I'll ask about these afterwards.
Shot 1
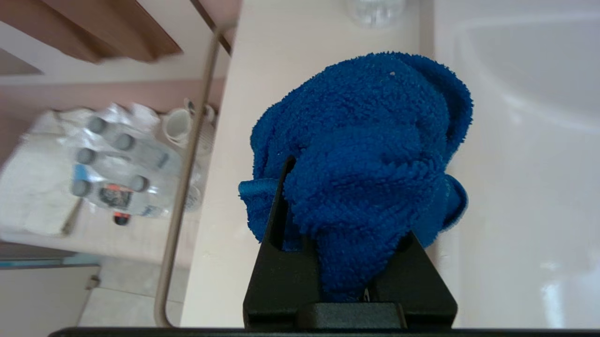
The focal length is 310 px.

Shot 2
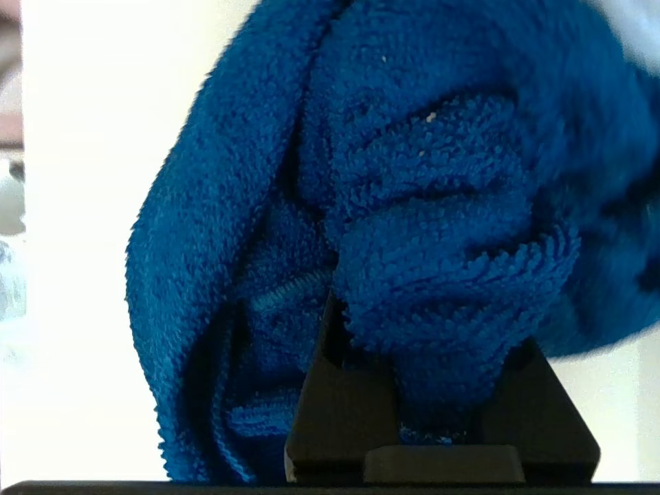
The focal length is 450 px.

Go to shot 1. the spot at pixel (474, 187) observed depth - 29.3 cm
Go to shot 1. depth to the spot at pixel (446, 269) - 21.1 cm
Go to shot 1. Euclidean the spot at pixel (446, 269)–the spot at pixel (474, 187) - 11.9 cm
